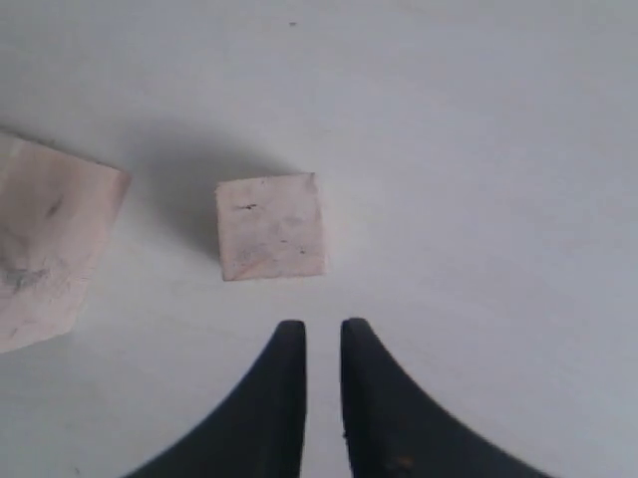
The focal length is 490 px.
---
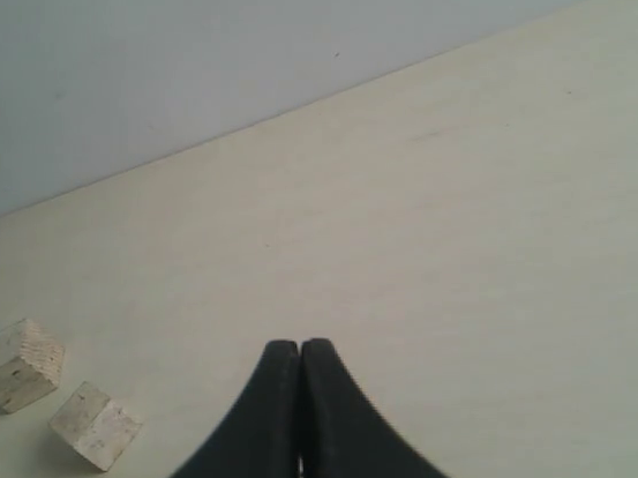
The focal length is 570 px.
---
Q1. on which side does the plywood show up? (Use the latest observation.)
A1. Right

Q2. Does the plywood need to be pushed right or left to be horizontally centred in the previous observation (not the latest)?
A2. Right

